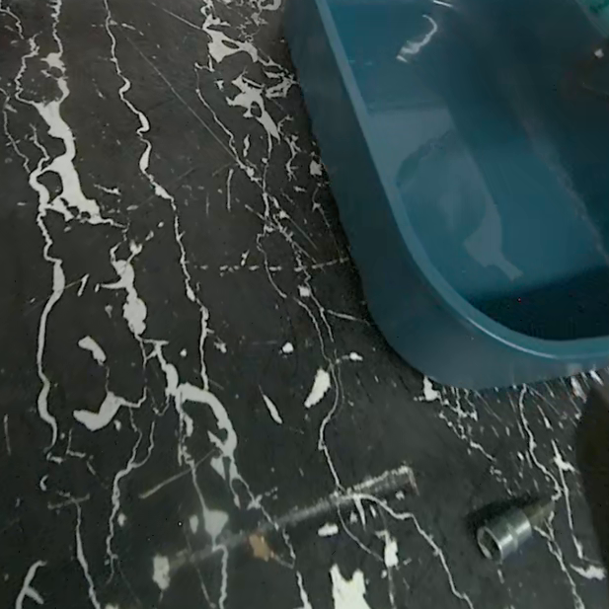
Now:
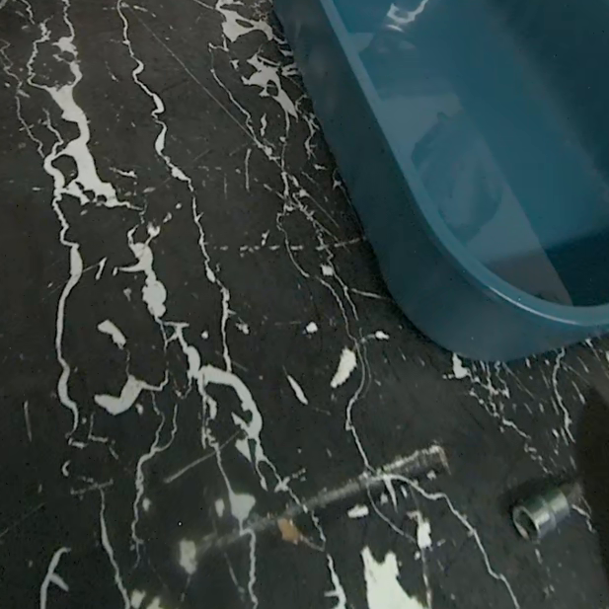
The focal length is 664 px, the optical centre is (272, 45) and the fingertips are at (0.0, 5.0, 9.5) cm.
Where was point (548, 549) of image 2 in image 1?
[510, 569]
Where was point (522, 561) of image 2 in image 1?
[484, 580]
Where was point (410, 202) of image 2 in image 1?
[393, 229]
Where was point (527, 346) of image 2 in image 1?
[500, 376]
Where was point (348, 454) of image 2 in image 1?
[320, 474]
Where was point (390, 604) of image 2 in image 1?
out of view
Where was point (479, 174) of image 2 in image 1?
[465, 206]
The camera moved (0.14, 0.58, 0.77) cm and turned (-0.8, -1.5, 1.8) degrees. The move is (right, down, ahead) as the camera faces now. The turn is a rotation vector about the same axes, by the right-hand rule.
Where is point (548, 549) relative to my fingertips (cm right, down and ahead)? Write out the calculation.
Match in image 1: (510, 569)
Lens distortion: small
Corrected for the turn = (510, 569) rotated by (0.8, 1.5, -1.8) degrees = (543, 551)
Disparity in x = 543 - 548 = -5 px, too small to triangulate
Estimated depth ≈ 22.2 cm
Right of the camera ≈ 9.3 cm
Down from the camera ≈ 15.8 cm
From the fingertips = (right, down, depth) - fingertips = (9.3, 15.8, 22.2) - (0.0, 5.0, 9.5) = (9.3, 10.8, 12.7) cm
Would closing now pinch that exact spot? no
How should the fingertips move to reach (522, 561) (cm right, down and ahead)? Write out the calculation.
Match in image 1: (484, 580)
Lens distortion: small
Corrected for the turn = (484, 580) rotated by (0.8, 1.5, -1.8) degrees = (517, 562)
Disparity in x = 517 - 522 = -5 px, too small to triangulate
Estimated depth ≈ 21.8 cm
Right of the camera ≈ 8.3 cm
Down from the camera ≈ 15.9 cm
From the fingertips = (right, down, depth) - fingertips = (8.3, 15.9, 21.8) - (0.0, 5.0, 9.5) = (8.3, 10.9, 12.3) cm
Would closing now pinch that exact spot? no
